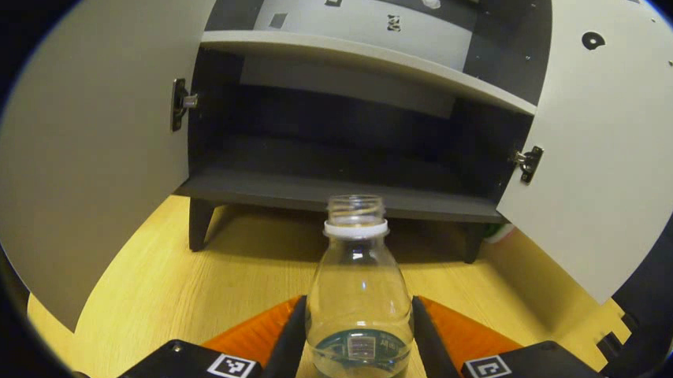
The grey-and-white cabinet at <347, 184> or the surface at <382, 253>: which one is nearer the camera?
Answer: surface at <382, 253>
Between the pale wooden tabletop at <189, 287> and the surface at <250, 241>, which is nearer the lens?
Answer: pale wooden tabletop at <189, 287>
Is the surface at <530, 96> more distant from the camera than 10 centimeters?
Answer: Yes.
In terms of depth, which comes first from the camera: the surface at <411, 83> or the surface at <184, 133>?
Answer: surface at <184, 133>
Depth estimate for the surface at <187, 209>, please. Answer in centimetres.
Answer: 40.9
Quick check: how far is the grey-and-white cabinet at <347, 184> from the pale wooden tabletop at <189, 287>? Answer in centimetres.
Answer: 25.7
